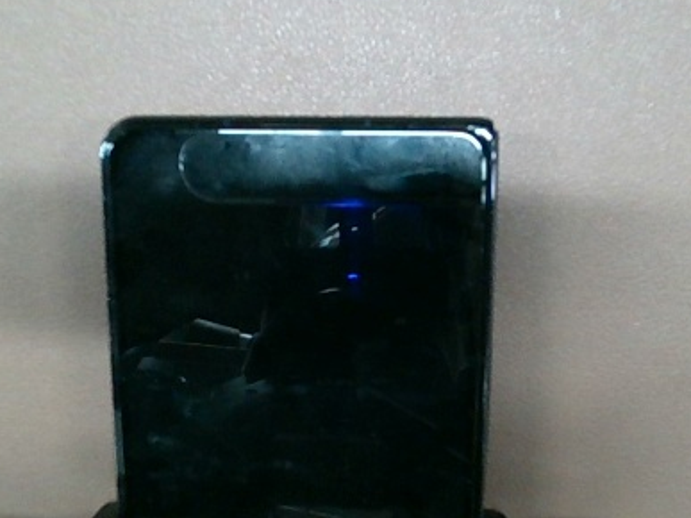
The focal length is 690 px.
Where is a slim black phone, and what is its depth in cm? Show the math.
Position in the image: (300, 263)
Edges: (115, 404), (484, 404)
Span in pixels = 484 - 115 = 369 px
Actual span ≈ 6.7 cm
Depth = focal length × actual span / span in pixels = 690 × 6.7 / 369 = 12.5 cm
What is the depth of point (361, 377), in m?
0.123
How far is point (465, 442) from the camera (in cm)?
12.4
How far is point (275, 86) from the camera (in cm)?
12.8
